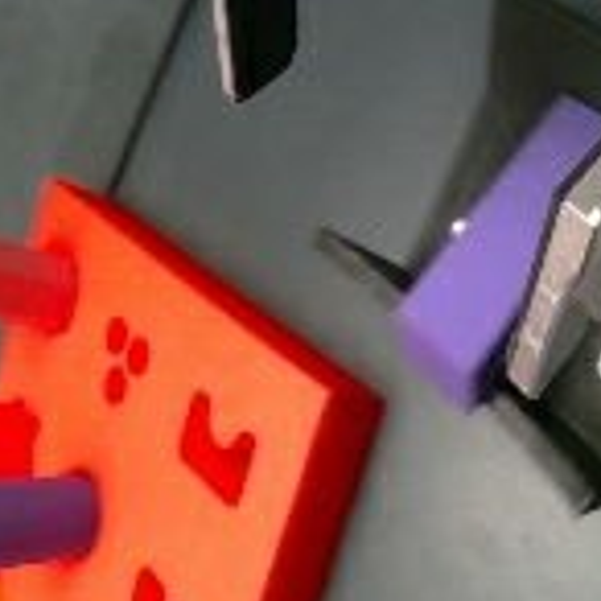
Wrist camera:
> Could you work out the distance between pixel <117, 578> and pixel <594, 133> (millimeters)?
About 269 millimeters.
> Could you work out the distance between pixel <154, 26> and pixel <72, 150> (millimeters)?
About 80 millimeters.
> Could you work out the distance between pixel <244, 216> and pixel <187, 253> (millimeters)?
About 46 millimeters.
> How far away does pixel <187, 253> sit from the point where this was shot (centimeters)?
About 39 centimeters.
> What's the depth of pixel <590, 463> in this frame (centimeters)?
Estimated at 21 centimeters.
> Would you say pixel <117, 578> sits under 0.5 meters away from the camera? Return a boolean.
true
